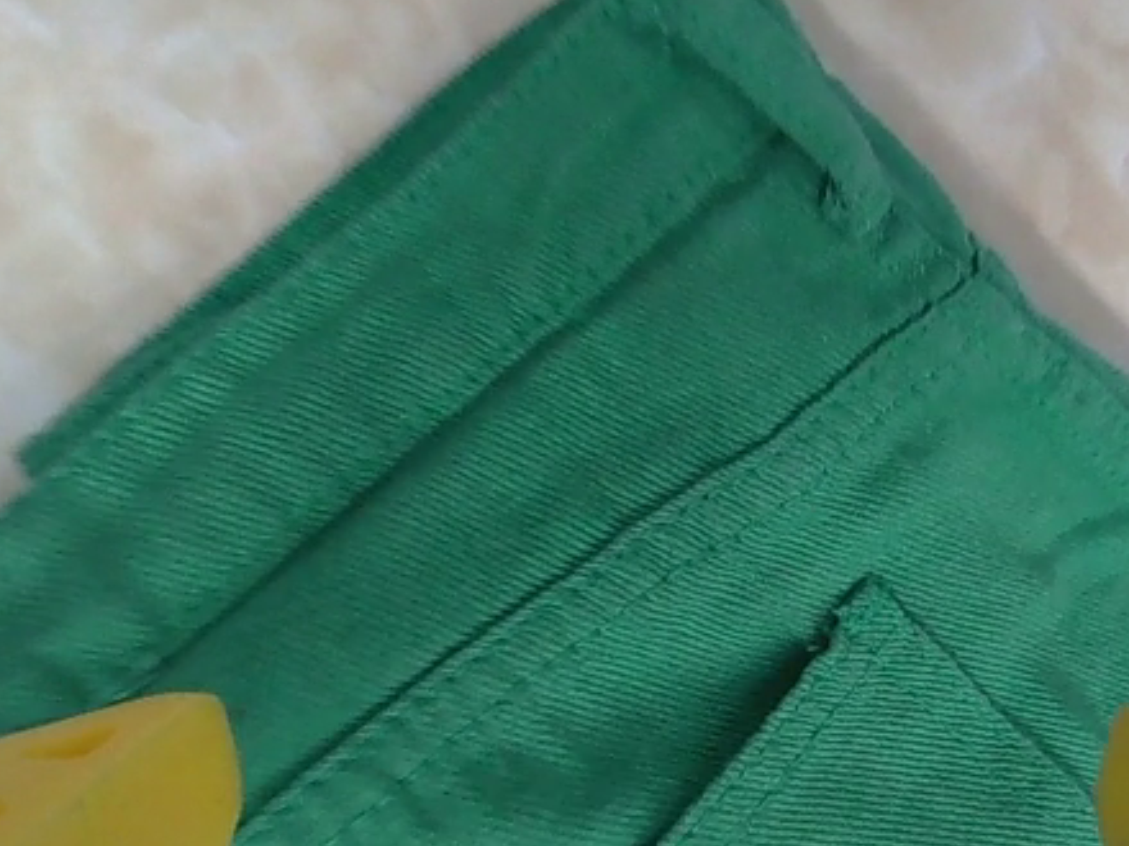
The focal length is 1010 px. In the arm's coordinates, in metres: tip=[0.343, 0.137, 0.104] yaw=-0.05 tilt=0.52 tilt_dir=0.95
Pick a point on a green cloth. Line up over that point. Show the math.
Green cloth: at (668, 578)
Spot straight below the gripper: (528, 571)
Error right in the picture: about 0.024 m
Error up in the picture: about -0.002 m
Picture right, in the arm's axes = (cos(yaw), sin(yaw)) = (cos(-0.05), sin(-0.05)) = (0.999, -0.050)
Picture up, in the arm's axes = (-sin(yaw), cos(yaw)) = (0.050, 0.999)
Move = error right * picture right + error up * picture up = 0.024 * (0.999, -0.050) + (-0.002) * (0.050, 0.999) = (0.024, -0.003) m
New position = tip + move = (0.343, 0.137) + (0.024, -0.003) = (0.367, 0.134) m
Distance to move = sqrt(0.024^2 + (-0.003)^2) = 0.024 m
Lined up to begin with (within 0.02 m)? 0.024 >= 0.02, so no
